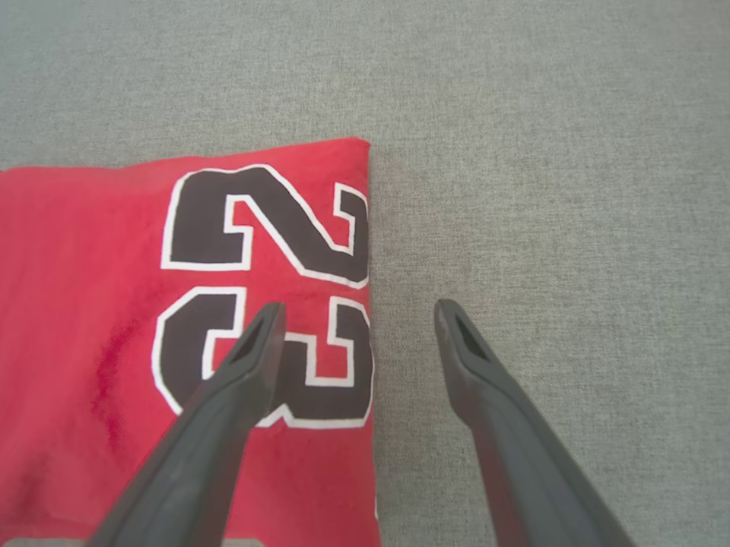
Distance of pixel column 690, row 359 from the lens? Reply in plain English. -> The estimated depth of pixel column 690, row 359 from the camera is 13.6 cm.
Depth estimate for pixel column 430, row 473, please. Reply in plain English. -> Looking through the camera, pixel column 430, row 473 is about 13.9 cm away.
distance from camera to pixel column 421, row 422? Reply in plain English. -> Pixel column 421, row 422 has a depth from the camera of 14.5 cm.
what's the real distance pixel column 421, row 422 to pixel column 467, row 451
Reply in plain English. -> The Euclidean distance from pixel column 421, row 422 to pixel column 467, row 451 measures 2.1 cm.
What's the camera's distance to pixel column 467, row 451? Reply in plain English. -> Measured from the camera, pixel column 467, row 451 is 13.9 cm away.
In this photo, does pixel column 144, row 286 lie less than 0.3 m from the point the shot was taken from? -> yes
